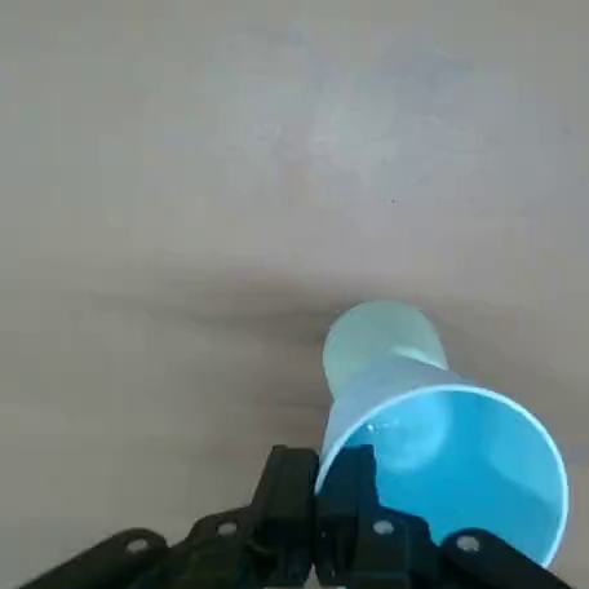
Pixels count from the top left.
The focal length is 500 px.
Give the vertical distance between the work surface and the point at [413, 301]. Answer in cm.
0.0

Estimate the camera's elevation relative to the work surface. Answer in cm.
30.4

